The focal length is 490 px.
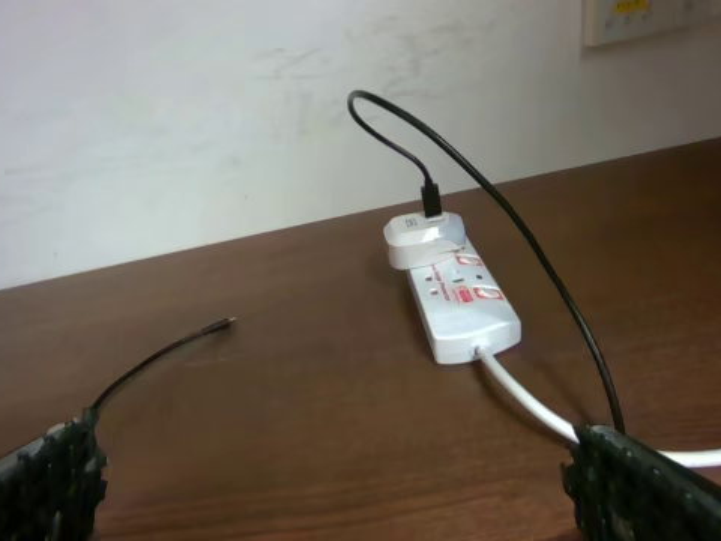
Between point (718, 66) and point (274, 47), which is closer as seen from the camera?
point (274, 47)

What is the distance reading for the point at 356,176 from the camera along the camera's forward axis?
60.1 cm

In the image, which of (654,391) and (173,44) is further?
(173,44)

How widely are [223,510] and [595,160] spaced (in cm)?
57.6

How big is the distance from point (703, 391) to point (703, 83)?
45.7 centimetres

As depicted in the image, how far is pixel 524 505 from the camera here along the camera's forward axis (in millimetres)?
254

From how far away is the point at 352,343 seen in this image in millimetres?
396

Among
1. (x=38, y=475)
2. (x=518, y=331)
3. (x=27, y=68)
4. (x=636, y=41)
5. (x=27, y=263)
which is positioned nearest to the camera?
(x=38, y=475)

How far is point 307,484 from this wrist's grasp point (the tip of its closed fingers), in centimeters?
21.5

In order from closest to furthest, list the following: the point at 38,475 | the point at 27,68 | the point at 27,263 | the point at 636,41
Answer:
1. the point at 38,475
2. the point at 27,68
3. the point at 636,41
4. the point at 27,263

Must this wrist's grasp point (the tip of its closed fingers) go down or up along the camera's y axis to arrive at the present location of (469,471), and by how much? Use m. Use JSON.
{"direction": "down", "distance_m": 0.078}

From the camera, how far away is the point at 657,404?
29.4 centimetres

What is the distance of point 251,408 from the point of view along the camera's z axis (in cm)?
35.1

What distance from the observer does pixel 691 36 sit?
1.838 ft

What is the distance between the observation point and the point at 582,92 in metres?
0.579

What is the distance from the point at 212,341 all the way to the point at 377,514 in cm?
23.2

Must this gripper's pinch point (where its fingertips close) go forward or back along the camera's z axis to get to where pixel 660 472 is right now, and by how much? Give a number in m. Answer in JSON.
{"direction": "back", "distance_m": 0.022}

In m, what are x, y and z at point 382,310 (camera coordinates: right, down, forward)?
(0.018, 0.035, 0.429)

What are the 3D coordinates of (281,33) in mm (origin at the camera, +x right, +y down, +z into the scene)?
(-85, -255, 519)

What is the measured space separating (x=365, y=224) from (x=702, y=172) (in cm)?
37.4

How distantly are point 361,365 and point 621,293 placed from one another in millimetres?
211

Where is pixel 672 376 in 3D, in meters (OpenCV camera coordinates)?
(0.194, 0.066, 0.311)

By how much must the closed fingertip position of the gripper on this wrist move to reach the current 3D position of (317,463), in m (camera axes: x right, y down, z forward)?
(-0.022, 0.084, 0.204)

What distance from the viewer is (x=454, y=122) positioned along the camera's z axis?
0.581 meters

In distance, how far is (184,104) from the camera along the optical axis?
0.542m

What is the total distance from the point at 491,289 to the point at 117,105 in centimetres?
45.1

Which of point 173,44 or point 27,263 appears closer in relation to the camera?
point 173,44
